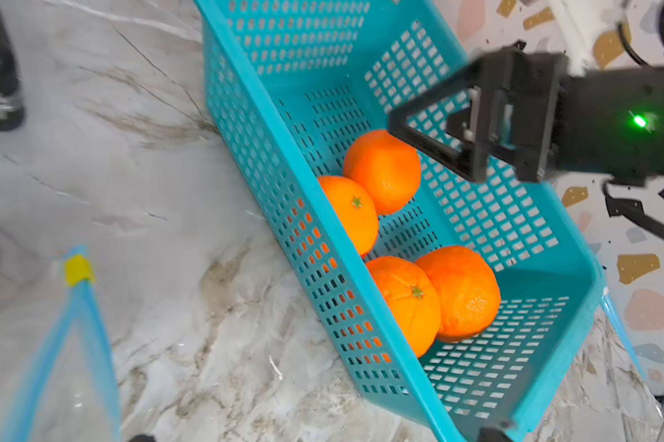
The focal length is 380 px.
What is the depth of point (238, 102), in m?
0.26
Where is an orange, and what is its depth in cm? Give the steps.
Location: (383, 167)
Opposite edges: (358, 138), (412, 197)
Span in the image = √((412 - 358)² + (197 - 138)²) = 80 px
Physical span ≈ 6.7 cm
Distance from the camera = focal length × physical span / span in the image = 380 × 6.7 / 80 = 31.8 cm
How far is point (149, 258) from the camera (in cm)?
25.6
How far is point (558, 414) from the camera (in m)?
0.41
